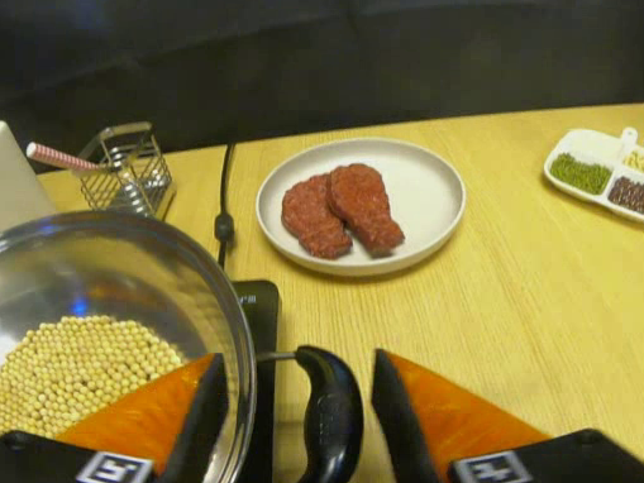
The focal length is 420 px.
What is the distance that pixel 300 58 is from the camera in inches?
19.75

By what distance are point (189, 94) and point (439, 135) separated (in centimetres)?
36.6

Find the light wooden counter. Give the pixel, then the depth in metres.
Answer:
(602, 321), 0.265 metres

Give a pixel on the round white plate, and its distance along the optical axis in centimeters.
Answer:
[432,200], 40.0 centimeters

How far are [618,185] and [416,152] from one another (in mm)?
245

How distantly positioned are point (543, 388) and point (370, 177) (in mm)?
288

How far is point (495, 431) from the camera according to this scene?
0.096 metres

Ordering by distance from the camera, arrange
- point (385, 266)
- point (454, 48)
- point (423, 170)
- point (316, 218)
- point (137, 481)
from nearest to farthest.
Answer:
point (137, 481) → point (385, 266) → point (316, 218) → point (423, 170) → point (454, 48)

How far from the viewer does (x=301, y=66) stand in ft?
1.672

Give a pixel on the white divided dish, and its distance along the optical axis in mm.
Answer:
(609,175), 382 mm

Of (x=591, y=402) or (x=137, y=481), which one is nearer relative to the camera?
(x=137, y=481)

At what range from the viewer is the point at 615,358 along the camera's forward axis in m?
0.238

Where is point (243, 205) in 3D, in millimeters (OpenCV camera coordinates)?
(-86, -44, 438)

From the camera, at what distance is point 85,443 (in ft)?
0.279

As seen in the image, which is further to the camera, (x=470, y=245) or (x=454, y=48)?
(x=454, y=48)

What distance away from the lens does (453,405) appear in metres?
0.113

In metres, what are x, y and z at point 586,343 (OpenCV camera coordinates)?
(0.201, 0.095, 0.255)

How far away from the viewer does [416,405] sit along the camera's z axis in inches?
4.55

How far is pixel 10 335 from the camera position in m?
0.231

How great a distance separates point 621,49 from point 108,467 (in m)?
0.804
